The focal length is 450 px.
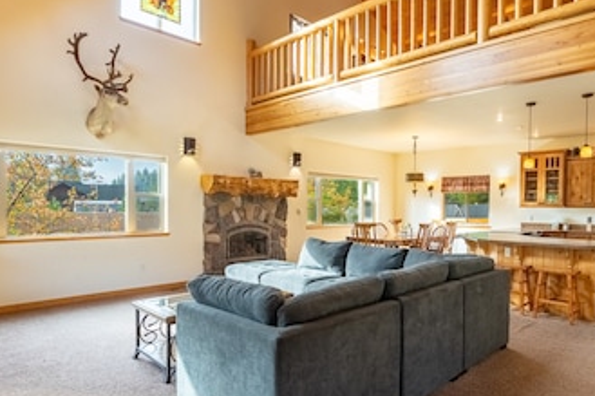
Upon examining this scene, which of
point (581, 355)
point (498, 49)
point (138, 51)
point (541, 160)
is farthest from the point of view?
point (541, 160)

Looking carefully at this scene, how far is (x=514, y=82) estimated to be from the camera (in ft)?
12.6

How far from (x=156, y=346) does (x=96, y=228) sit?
8.06ft

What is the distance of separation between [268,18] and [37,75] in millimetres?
3602

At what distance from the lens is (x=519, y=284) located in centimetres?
475

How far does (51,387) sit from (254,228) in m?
4.23

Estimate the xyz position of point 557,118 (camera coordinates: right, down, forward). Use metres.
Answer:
(3.47, -1.05, 5.69)

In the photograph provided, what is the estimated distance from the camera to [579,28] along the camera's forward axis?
3.41m

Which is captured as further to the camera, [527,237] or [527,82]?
[527,237]

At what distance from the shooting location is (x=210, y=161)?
21.6 feet

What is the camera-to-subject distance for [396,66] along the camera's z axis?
475 centimetres

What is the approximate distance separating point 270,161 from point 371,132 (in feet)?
5.56

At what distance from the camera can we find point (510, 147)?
7871 mm

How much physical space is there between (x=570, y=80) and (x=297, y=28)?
5.12 m

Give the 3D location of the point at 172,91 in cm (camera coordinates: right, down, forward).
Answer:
(-162, -141, 622)

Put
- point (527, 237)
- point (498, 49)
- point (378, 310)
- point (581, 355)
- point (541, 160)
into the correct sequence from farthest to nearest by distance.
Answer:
point (541, 160) → point (527, 237) → point (498, 49) → point (581, 355) → point (378, 310)

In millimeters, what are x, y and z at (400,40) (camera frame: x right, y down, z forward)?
(1118, -1653, 4722)

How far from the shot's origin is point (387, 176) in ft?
31.9

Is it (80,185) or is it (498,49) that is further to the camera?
(80,185)

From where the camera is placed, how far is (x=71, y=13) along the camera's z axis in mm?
5376

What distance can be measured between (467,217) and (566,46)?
5401 millimetres

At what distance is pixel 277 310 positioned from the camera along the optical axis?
197 cm

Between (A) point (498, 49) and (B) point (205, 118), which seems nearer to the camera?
(A) point (498, 49)
